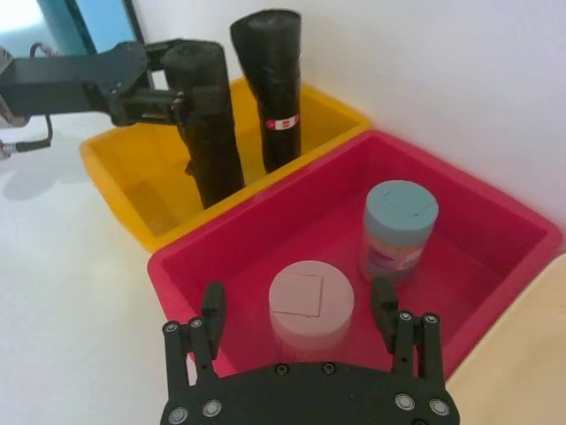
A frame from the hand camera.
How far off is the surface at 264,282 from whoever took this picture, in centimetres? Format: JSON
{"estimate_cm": 29.8}

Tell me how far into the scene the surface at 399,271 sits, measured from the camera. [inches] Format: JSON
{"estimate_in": 10.4}

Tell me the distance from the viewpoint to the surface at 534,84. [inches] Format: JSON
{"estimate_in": 8.8}

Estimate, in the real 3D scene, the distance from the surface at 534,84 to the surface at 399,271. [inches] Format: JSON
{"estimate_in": 6.0}

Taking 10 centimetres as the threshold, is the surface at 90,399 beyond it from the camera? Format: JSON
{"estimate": true}

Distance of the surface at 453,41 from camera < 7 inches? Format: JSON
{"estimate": false}

